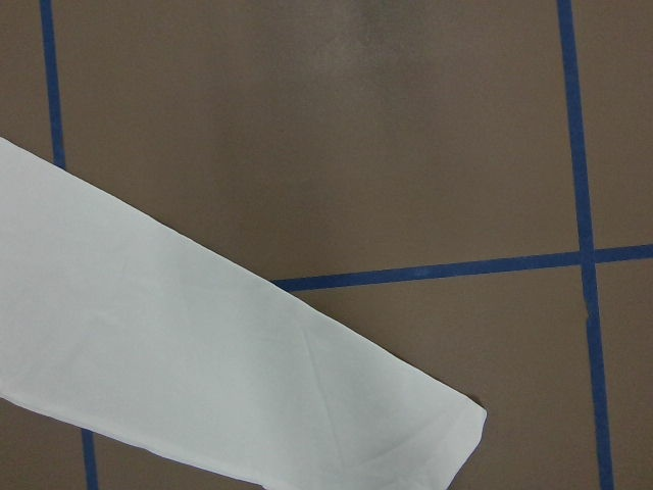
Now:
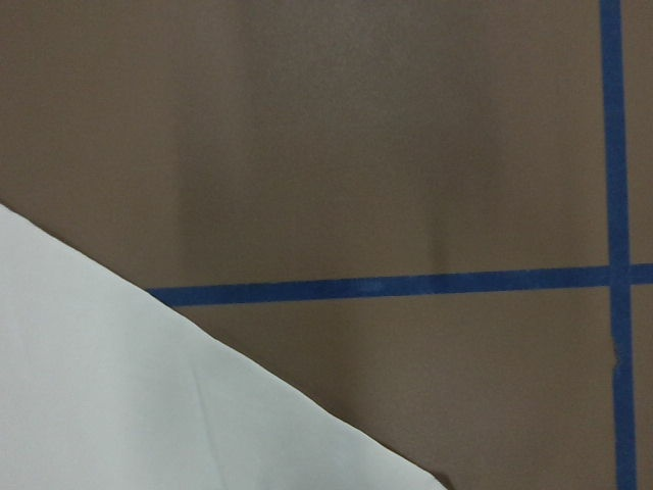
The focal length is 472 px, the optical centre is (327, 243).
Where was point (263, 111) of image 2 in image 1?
[344, 161]
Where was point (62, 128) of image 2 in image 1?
[212, 177]
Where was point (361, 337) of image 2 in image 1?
[415, 306]
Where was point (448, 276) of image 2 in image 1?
[471, 263]
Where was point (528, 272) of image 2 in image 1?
[525, 258]
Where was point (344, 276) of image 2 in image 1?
[402, 266]
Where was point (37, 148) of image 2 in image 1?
[196, 191]
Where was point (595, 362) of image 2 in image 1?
[573, 316]
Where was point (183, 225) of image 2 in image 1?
[294, 237]
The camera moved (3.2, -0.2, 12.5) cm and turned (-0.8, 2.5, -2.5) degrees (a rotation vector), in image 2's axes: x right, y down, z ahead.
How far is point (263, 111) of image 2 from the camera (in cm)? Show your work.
In image 1: (344, 161)
Lens distortion: small
Without the rotation = (344, 161) rotated by (0.8, -2.5, 2.5) degrees = (327, 155)
Shift in x = 327 - 263 = 64 px
Pixels from centre = 327 - 327 = 0 px
Depth = (focal length * move right - pixels from centre * move ahead) / shift = (472 * 3.2 - 0 * 12.5) / 64 = (1510.4 - 0) / 64 = 1510.4 / 64 = 23.6 cm
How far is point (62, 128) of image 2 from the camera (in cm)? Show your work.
In image 1: (212, 177)
Lens distortion: small
Without the rotation = (212, 177) rotated by (0.8, -2.5, 2.5) degrees = (193, 164)
Shift in x = 193 - 62 = 131 px
Pixels from centre = 193 - 327 = -134 px
Depth = (focal length * move right - pixels from centre * move ahead) / shift = (472 * 3.2 - (-134) * 12.5) / 131 = (1510.4 - (-1675)) / 131 = 3185.4 / 131 = 24.3 cm
